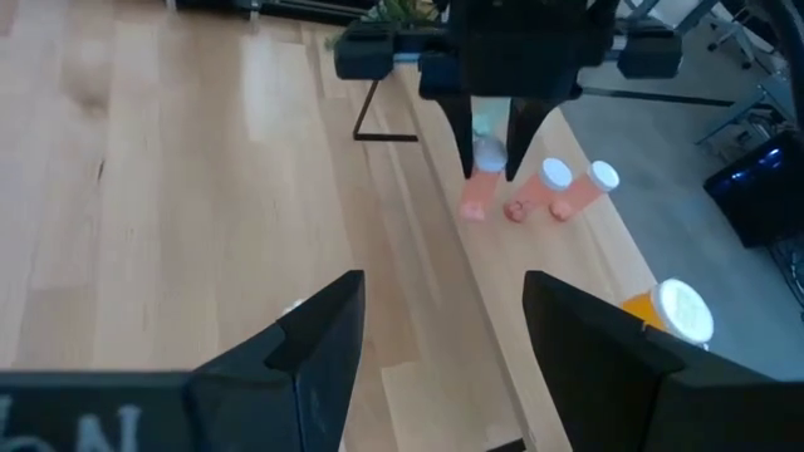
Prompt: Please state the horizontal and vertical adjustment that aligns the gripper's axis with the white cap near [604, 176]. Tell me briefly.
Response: Go 15.9 centimetres to the right and 2.7 centimetres down.

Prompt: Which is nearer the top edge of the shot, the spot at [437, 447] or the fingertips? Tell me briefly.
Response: The fingertips are nearer the top of the shot than the spot at [437, 447].

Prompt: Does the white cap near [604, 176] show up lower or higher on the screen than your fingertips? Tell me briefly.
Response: The white cap near [604, 176] is higher in the image.

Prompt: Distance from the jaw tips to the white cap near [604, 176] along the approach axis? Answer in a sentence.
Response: The forward distance from the fingertips along the tool axis to the white cap near [604, 176] is 23.0 centimetres.

